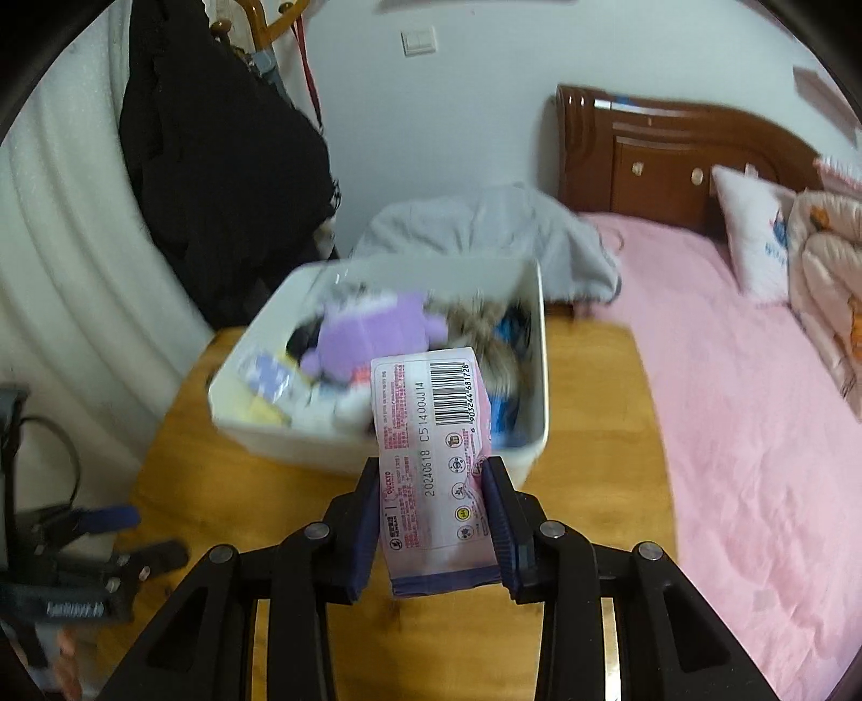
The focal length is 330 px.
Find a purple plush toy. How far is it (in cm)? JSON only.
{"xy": [369, 327], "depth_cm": 23.6}
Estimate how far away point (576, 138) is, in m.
0.62
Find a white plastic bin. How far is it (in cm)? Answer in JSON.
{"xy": [447, 276], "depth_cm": 37.6}
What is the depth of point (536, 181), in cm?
82.7
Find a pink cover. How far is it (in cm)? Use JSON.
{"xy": [680, 308], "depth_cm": 51.8}
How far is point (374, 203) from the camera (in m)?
0.96
